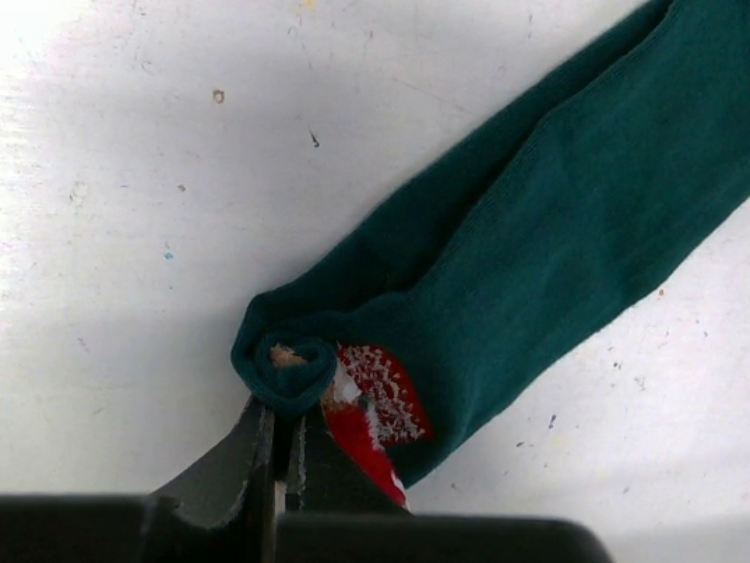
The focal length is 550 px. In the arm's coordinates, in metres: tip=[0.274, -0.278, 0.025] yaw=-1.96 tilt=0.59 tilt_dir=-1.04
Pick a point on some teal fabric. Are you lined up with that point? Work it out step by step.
Teal fabric: pixel (559, 215)
Going straight down, the gripper lands at: (273, 376)
Error right in the image ≈ 0.090 m
Error up in the image ≈ 0.043 m
Image right, in the arm's axes = (cos(yaw), sin(yaw)) = (cos(-1.96), sin(-1.96)) = (-0.379, -0.925)
Image up, in the arm's axes = (-sin(yaw), cos(yaw)) = (0.925, -0.379)
Move = error right × image right + error up × image up = 0.090 × (-0.379, -0.925) + 0.043 × (0.925, -0.379) = (0.006, -0.100) m
Goal = tip + move = (0.274, -0.278) + (0.006, -0.100) = (0.280, -0.378) m
Length of the move = √(0.006² + (-0.100)²) = 0.100 m
Lined up (within 0.02 m)? 0.100 ≥ 0.02, so no
